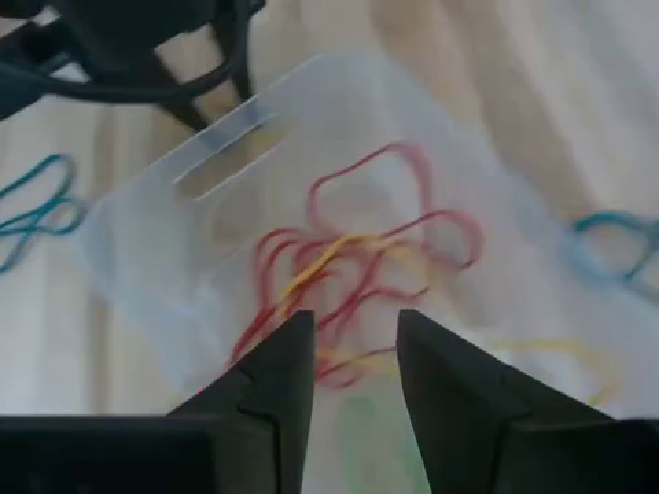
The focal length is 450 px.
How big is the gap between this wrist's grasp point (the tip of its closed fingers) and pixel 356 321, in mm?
111

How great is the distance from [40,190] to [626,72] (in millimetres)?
353

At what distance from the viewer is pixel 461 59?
0.267 meters

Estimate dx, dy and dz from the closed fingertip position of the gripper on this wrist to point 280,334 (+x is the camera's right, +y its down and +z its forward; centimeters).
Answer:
(-1.7, -0.2, -2.0)

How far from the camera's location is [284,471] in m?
0.066

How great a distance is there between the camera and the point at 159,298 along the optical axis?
0.784 ft

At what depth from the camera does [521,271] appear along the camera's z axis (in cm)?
21.8

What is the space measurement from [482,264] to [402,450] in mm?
95

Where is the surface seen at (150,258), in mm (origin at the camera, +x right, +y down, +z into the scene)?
(-101, 7, 248)

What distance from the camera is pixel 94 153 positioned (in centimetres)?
28.2

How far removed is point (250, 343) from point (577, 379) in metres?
0.150

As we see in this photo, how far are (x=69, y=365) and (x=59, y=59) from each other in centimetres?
15.4

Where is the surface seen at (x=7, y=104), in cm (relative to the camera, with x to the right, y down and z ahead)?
(-14.4, -6.3, 19.3)

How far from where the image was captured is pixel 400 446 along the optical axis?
19.7 cm

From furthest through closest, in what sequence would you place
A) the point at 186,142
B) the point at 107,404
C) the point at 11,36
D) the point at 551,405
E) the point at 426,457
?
1. the point at 186,142
2. the point at 107,404
3. the point at 11,36
4. the point at 426,457
5. the point at 551,405

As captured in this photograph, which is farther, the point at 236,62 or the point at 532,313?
the point at 236,62

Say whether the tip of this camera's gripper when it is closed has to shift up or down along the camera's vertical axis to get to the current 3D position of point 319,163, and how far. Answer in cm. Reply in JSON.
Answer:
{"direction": "up", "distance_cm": 6.7}

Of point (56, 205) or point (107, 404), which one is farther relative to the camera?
point (56, 205)

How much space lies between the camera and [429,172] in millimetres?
243

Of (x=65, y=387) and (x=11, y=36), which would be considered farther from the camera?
(x=65, y=387)

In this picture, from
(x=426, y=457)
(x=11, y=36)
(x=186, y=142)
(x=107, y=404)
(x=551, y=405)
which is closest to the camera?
(x=551, y=405)

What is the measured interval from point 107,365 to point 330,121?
0.601ft

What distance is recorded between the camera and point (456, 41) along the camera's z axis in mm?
272

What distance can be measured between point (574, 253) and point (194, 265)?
194 millimetres

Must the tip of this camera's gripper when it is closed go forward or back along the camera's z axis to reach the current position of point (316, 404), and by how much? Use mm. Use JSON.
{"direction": "forward", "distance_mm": 99}

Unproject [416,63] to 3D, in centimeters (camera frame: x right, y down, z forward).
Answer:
(5.2, -11.0, 27.0)

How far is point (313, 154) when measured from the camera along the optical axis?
257 millimetres
